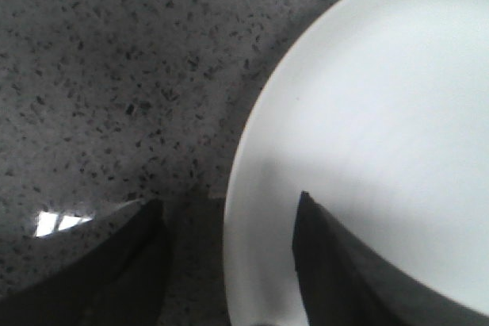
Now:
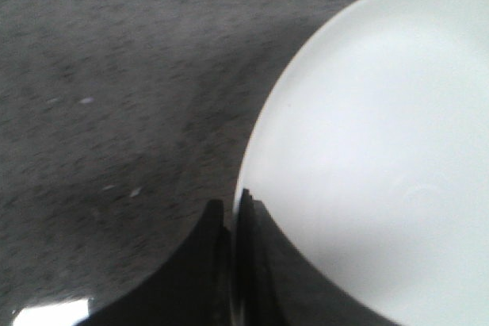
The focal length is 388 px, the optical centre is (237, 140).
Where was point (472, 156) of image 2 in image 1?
out of view
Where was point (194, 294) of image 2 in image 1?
on the gripper
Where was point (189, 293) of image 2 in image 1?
on the gripper
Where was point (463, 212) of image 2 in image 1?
out of view
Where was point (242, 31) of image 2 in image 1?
out of view
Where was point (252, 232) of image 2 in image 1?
on the gripper
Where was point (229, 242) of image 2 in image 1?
on the gripper
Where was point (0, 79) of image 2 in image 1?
out of view
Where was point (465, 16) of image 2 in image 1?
out of view
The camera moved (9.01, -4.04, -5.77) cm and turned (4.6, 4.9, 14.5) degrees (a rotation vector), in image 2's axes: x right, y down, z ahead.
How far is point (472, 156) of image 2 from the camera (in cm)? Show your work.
Match in image 1: out of view, so can't triangulate
Depth by eye ≈ 19.1 cm
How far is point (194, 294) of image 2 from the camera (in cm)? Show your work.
Match in image 1: it moves with the camera, so can't triangulate
Depth by eye ≈ 6.9 cm
